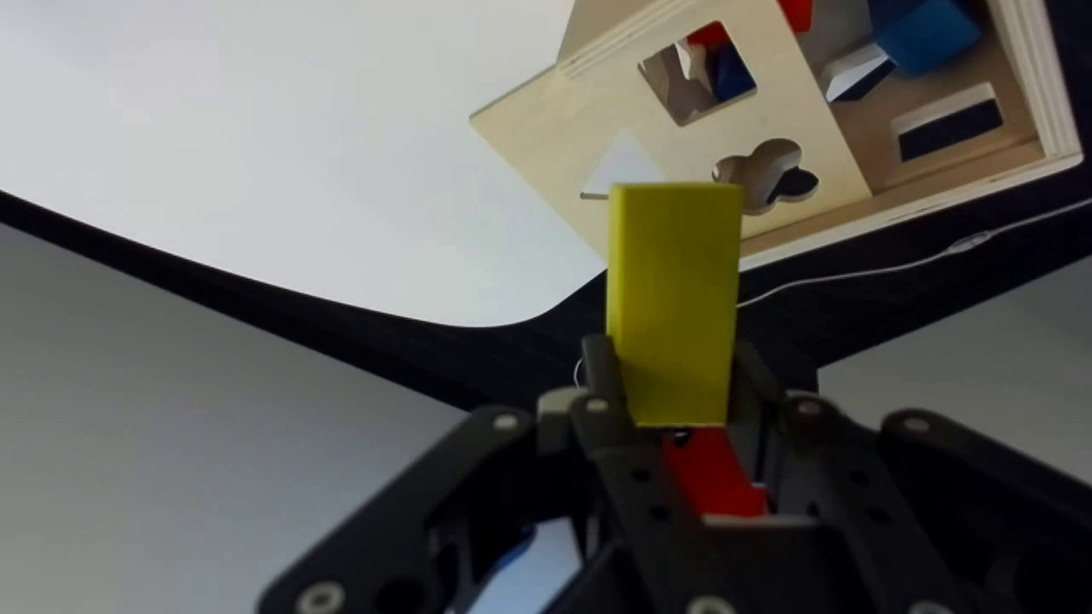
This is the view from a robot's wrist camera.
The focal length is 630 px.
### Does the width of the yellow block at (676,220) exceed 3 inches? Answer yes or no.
No

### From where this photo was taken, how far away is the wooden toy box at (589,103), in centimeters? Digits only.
26.2

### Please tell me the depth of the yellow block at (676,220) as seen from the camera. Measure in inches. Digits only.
6.1

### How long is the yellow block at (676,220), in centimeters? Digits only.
6.1

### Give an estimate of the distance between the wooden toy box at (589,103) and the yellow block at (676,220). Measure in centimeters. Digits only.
12.7

